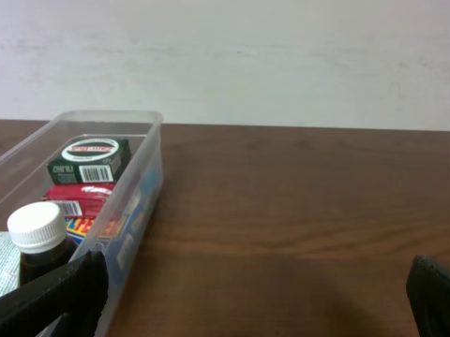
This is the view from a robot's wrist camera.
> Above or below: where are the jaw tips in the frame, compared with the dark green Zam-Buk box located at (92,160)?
below
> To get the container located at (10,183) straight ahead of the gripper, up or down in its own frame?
down
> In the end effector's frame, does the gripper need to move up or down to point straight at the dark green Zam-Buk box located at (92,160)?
down
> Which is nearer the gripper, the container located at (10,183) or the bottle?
bottle
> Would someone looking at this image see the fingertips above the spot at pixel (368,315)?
yes
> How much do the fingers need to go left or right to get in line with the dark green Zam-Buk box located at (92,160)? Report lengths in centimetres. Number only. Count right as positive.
-16.8
